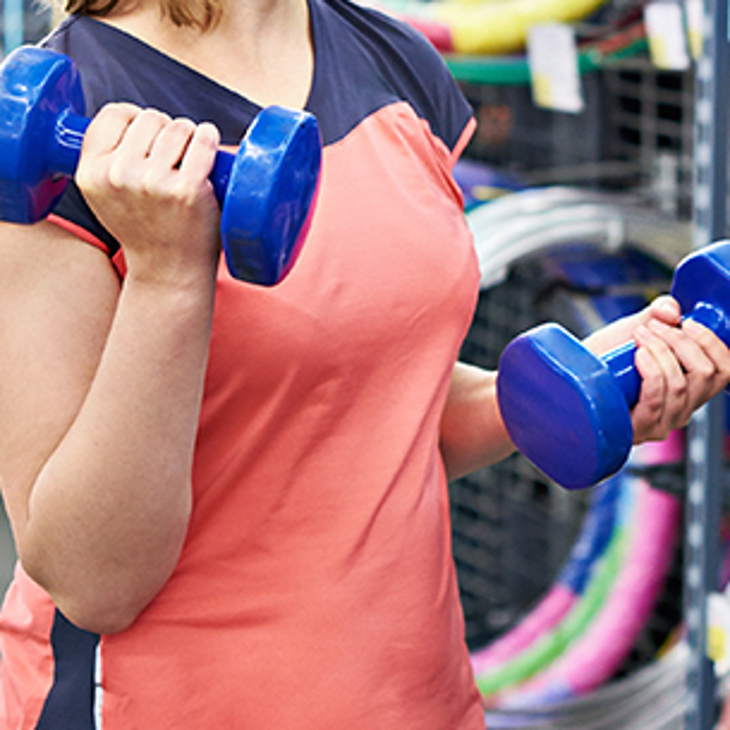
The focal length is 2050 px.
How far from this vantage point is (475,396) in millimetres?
1665

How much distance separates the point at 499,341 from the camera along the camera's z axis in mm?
4049

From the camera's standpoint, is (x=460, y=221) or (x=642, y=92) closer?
(x=460, y=221)

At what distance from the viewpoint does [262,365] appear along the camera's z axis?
1400 millimetres

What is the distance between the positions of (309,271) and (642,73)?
272cm

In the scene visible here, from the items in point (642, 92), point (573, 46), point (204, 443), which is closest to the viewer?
point (204, 443)

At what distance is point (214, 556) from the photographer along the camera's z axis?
1.43 m

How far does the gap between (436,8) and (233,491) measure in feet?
7.00

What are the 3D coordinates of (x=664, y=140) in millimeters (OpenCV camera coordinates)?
(602, -452, 4120)

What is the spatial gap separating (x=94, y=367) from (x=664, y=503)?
2160 mm

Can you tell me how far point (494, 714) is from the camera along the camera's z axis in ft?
10.8

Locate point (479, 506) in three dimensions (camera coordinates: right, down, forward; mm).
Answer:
(227, 278, 4088)

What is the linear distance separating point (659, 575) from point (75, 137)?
90.2 inches

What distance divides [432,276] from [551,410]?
132 millimetres

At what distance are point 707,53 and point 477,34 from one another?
0.85 meters

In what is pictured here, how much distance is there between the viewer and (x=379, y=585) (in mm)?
1468

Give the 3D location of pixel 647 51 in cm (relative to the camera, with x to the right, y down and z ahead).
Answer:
(46, -51, 329)

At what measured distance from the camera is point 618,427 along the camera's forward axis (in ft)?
4.69

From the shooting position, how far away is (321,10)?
1.59 metres

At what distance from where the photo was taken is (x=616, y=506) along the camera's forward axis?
3.43 meters

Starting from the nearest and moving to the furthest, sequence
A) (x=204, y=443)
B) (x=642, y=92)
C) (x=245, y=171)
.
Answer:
(x=245, y=171), (x=204, y=443), (x=642, y=92)
